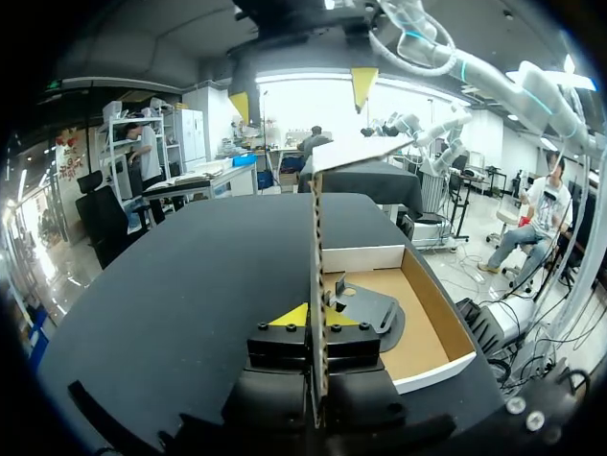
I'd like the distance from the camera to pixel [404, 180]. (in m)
The depth is 1.089 meters.
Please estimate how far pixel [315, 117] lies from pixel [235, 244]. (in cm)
445.6 centimeters
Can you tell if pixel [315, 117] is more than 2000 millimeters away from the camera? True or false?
true
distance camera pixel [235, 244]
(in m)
I'd estimate 0.398 meters.
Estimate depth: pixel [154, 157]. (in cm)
It's 194.1 centimeters away.
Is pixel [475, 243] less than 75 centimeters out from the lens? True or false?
false
